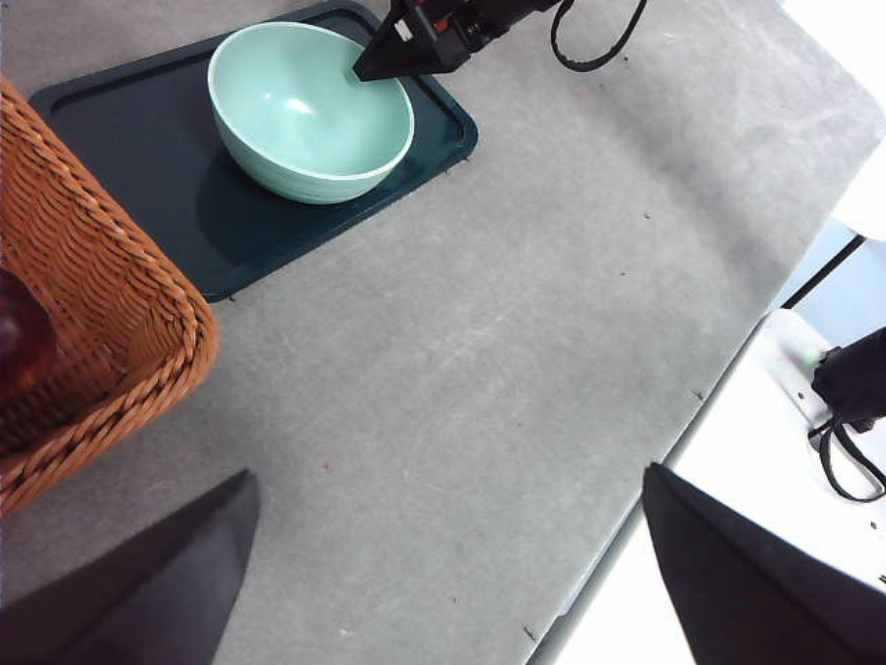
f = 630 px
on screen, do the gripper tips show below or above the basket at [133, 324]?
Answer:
below
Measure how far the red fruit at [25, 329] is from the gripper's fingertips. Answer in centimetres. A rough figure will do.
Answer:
22
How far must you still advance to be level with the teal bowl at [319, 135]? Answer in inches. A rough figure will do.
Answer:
14
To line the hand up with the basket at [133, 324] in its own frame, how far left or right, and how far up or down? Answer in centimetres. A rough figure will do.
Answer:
left: 15, then down: 3
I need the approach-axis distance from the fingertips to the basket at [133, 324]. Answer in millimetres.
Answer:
176
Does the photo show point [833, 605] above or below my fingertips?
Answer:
below
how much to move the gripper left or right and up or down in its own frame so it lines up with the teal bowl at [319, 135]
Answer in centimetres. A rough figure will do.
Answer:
left: 9, then up: 5
